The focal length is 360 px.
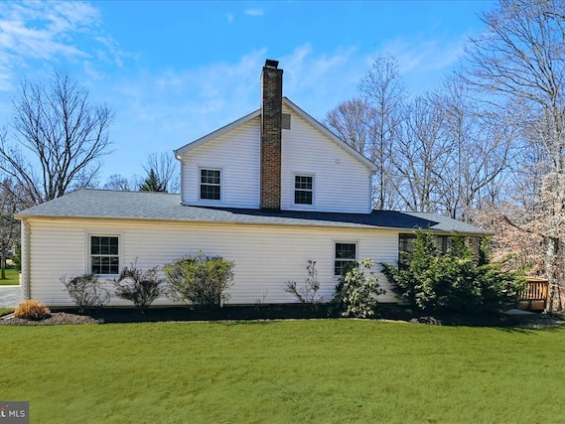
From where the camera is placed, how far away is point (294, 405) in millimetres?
5050

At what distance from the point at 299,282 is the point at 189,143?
6.64m

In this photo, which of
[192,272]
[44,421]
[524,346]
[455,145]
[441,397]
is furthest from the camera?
[455,145]

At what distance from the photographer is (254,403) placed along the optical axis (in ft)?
16.6

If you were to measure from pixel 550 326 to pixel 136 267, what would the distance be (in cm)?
1346

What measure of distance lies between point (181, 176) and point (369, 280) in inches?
312

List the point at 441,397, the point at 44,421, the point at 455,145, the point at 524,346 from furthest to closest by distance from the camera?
the point at 455,145, the point at 524,346, the point at 441,397, the point at 44,421

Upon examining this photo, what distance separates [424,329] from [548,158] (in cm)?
1205

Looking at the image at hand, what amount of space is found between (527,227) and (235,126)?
12.4 metres

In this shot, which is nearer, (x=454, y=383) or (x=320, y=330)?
(x=454, y=383)

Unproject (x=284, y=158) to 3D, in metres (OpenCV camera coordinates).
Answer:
(0.07, -2.17, 14.46)

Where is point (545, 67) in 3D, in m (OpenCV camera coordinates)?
(12.38, -6.83, 16.98)

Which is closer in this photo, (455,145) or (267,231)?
(267,231)

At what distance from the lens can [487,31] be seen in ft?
58.9

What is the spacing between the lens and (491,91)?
60.2ft

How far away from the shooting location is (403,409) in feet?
16.6

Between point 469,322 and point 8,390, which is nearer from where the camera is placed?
point 8,390

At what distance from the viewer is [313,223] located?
41.5 feet

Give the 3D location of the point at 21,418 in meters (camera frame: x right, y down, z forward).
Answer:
(-3.31, 2.62, 4.48)

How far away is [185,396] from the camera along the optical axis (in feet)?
17.1

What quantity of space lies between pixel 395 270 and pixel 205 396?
933cm

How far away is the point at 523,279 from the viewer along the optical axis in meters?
11.8

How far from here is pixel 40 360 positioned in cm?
648
